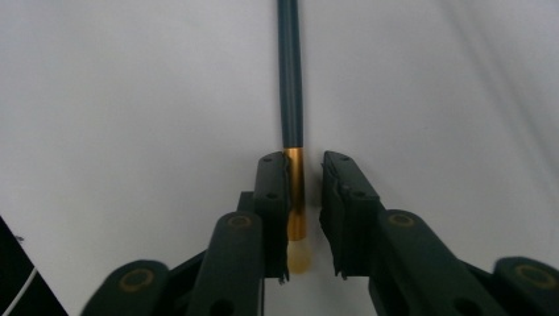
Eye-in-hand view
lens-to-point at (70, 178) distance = 12.0 centimetres.
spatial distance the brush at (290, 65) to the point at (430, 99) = 5.3 centimetres.
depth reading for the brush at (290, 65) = 10.4 centimetres.
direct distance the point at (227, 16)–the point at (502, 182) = 12.1 centimetres.
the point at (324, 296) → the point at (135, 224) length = 8.4 centimetres.
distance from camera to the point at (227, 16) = 10.8 centimetres.
